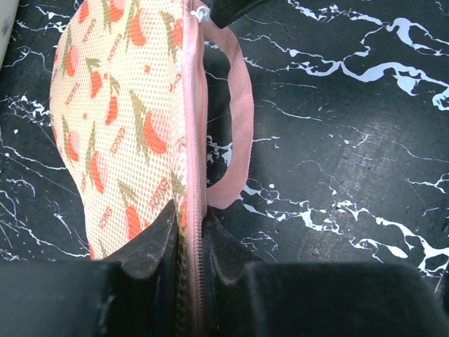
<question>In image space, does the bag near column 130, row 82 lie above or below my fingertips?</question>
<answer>Above.</answer>
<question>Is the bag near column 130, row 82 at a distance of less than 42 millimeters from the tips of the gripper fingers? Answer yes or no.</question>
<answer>No.</answer>
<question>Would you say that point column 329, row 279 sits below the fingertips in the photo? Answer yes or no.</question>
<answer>Yes.</answer>
